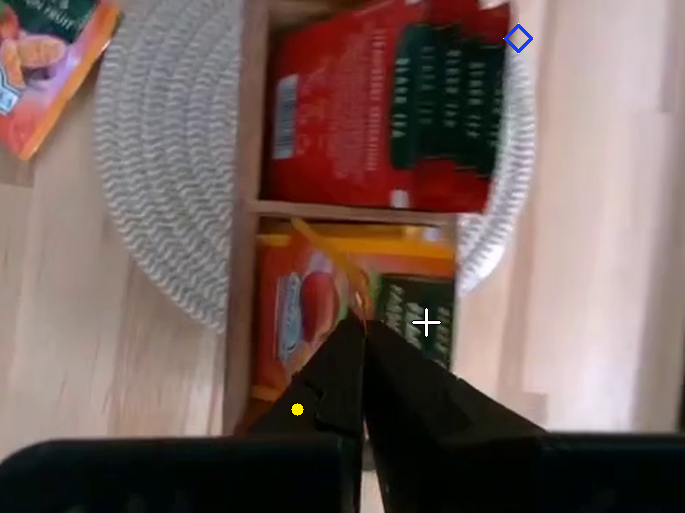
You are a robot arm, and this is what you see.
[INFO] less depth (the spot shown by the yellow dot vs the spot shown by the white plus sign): the spot shown by the yellow dot
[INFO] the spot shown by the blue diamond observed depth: 226 mm
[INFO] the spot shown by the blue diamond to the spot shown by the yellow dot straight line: 224 mm
